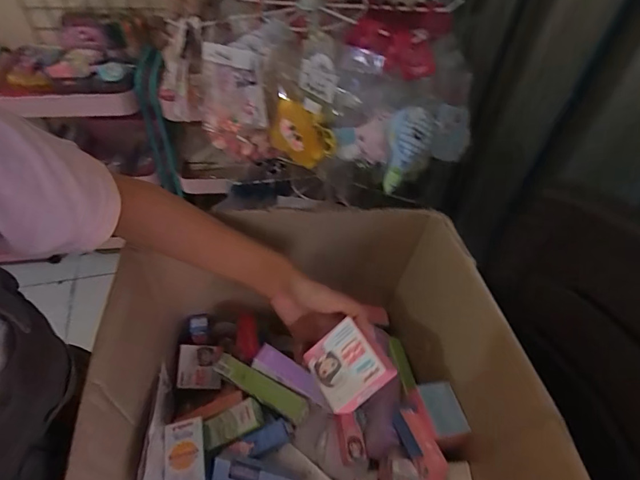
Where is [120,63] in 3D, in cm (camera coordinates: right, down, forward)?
(-50.5, -44.6, 104.9)

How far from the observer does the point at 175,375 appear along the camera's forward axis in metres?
0.569

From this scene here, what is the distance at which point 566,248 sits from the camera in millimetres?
382

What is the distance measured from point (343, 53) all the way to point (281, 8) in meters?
0.160

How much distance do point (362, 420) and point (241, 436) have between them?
0.146m

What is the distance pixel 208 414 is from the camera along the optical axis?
1.663 ft

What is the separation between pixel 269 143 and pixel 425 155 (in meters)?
0.201

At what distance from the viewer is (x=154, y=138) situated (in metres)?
1.204

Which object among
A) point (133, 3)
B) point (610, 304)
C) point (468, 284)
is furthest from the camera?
point (133, 3)

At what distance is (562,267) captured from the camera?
39.1 centimetres

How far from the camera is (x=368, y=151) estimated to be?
0.507m

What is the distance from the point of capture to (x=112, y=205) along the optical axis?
33.7 cm

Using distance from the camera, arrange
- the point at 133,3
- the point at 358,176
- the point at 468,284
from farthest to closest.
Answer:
the point at 133,3
the point at 358,176
the point at 468,284

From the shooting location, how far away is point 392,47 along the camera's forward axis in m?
0.466

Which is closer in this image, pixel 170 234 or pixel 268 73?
pixel 170 234

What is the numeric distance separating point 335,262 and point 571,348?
0.882ft

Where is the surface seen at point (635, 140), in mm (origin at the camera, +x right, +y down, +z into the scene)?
(409, -129, 537)

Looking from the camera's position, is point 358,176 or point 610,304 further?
point 358,176

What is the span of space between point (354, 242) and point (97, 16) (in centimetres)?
101.9

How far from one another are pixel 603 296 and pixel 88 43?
4.154 ft

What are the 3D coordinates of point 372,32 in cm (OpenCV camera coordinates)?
(6.1, -23.8, 47.6)

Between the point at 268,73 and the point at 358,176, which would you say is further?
the point at 358,176

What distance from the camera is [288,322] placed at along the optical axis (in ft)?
1.361
